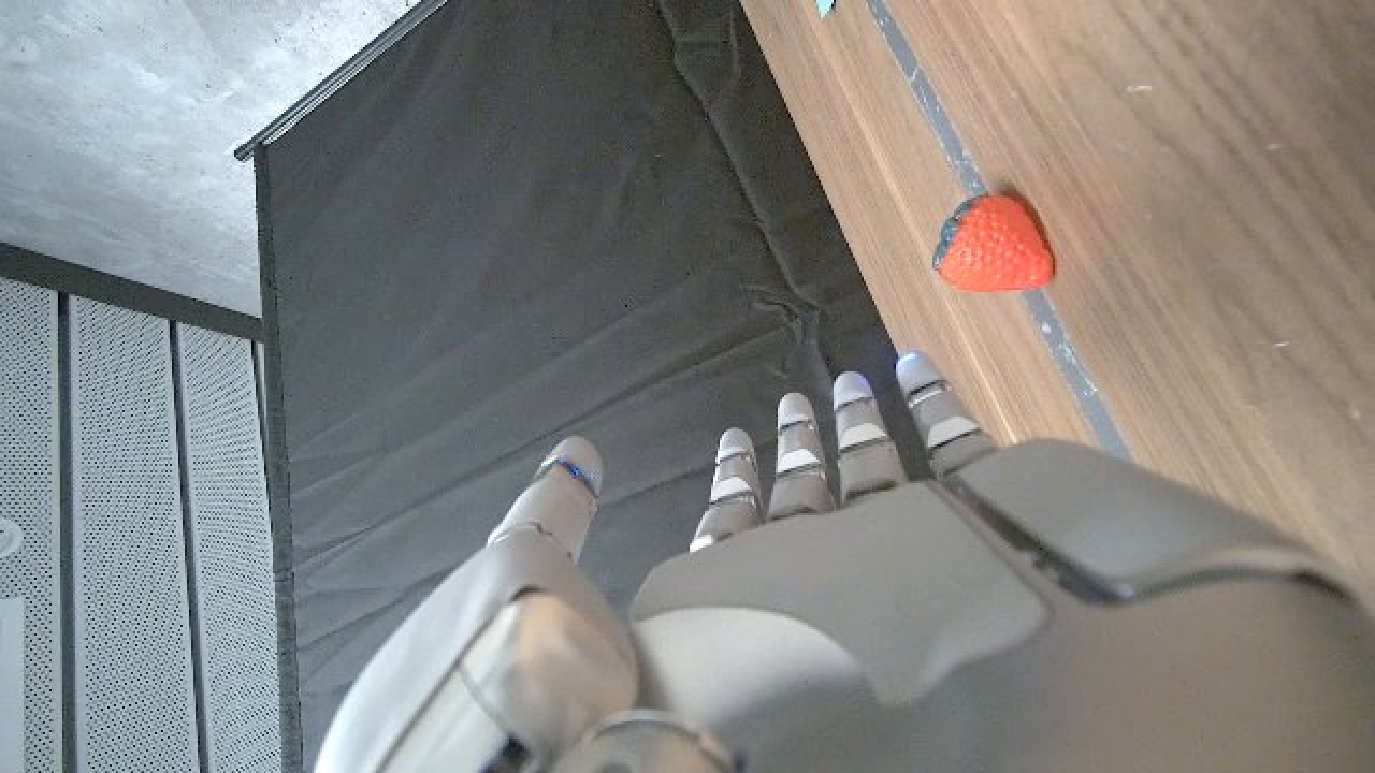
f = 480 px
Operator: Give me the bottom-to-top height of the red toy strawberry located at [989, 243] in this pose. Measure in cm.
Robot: It stands 3.9 cm high.
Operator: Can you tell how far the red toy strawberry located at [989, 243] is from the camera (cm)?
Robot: 21.6 cm or so.
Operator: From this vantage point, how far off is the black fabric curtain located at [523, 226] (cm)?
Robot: Roughly 62.7 cm from the viewpoint.
